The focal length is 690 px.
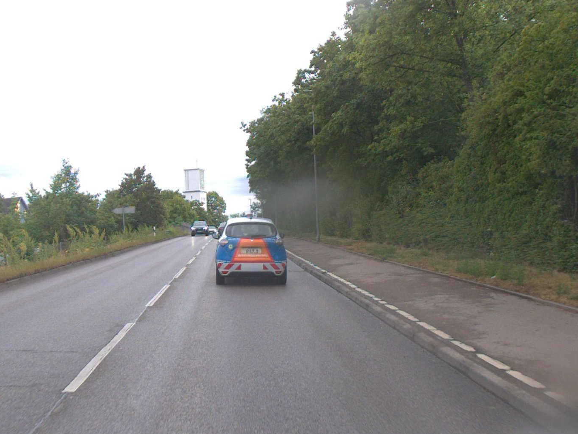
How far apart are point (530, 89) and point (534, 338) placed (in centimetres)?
862

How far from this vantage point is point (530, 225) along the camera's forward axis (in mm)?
15573

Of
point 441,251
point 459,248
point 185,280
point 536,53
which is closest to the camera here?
point 536,53

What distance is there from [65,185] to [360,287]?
146 feet

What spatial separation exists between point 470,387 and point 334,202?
36.4 metres

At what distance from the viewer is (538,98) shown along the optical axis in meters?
14.4

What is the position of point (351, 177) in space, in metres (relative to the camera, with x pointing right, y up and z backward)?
(3.86, 2.36, -42.97)

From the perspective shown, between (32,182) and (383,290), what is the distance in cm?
4293

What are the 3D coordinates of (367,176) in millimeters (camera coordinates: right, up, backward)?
(4094, 2036, -36265)

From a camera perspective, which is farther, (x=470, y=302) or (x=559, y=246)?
(x=559, y=246)

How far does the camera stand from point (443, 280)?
14638 mm

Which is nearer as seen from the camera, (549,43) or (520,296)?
(520,296)

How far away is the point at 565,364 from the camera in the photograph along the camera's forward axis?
21.7 ft

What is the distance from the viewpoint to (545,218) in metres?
15.0

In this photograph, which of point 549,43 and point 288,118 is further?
point 288,118

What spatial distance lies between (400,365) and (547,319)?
117 inches

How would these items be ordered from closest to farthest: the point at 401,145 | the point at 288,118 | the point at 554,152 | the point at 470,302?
the point at 470,302
the point at 554,152
the point at 401,145
the point at 288,118

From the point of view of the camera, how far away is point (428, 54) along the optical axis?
20.2 m

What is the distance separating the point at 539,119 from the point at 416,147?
1149cm

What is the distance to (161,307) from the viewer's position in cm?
1193

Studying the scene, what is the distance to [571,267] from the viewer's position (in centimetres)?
1407

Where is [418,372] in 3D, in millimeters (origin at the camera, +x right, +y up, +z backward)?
(1293, -1485, -6978)

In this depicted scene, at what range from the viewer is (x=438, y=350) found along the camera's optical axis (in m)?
7.98
